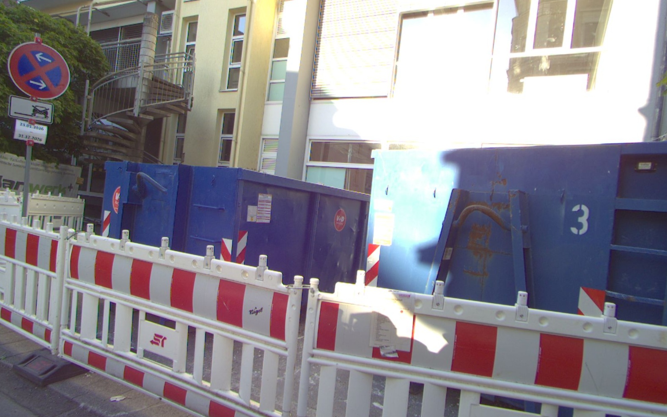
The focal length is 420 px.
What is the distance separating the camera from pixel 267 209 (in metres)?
4.37

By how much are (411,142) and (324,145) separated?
3.12 metres

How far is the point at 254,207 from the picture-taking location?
4167mm

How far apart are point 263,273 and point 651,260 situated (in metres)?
3.26

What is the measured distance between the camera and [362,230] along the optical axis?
19.9ft

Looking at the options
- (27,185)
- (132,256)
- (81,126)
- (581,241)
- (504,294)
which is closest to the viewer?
(581,241)

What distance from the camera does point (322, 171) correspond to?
11694 mm

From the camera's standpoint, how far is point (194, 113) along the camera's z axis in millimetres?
12538

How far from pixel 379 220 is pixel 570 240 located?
360 centimetres

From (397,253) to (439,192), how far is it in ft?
2.19

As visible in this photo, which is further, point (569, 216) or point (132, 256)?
point (132, 256)

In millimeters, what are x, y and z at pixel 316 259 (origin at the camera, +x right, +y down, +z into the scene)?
(-224, 615, 5179)

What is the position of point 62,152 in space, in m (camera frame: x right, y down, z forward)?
(-7.39, -1.47, 11.02)

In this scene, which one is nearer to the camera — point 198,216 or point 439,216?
point 439,216

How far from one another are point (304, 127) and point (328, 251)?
22.8 ft

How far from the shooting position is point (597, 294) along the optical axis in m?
2.87

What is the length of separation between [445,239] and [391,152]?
370 inches

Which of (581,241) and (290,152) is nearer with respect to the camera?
(581,241)

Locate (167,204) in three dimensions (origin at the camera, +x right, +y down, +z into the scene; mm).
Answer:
(-1705, -43, 4192)

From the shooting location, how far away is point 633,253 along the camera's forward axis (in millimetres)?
2843

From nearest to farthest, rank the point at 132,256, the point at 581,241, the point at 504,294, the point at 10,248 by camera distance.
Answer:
the point at 581,241 → the point at 504,294 → the point at 10,248 → the point at 132,256

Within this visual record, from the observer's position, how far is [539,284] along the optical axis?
3134 millimetres

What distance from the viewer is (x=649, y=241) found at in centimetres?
288
